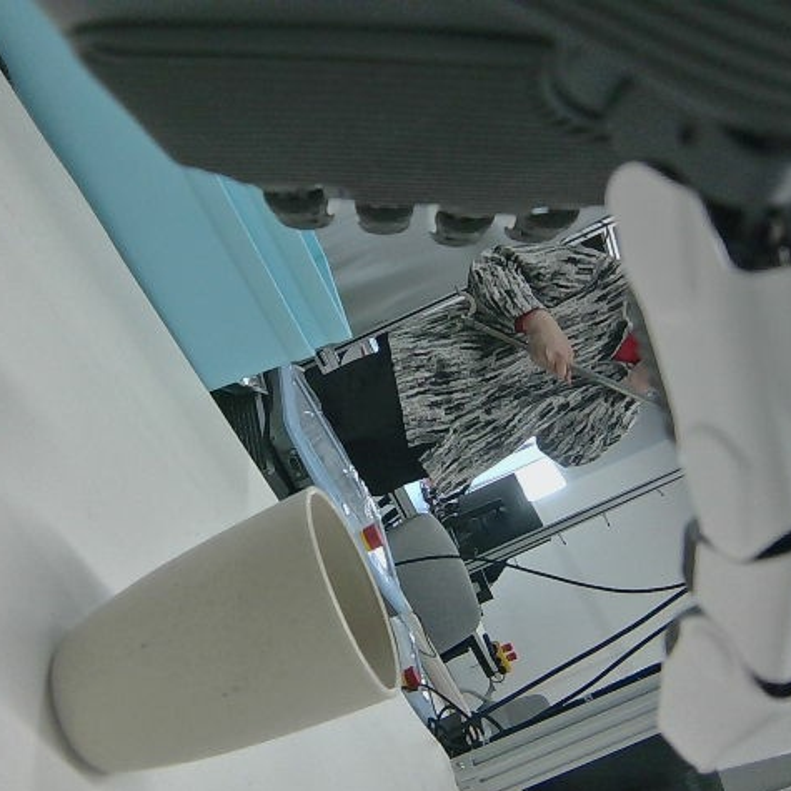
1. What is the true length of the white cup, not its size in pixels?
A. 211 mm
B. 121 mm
B
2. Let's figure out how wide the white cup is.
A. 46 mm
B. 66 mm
B
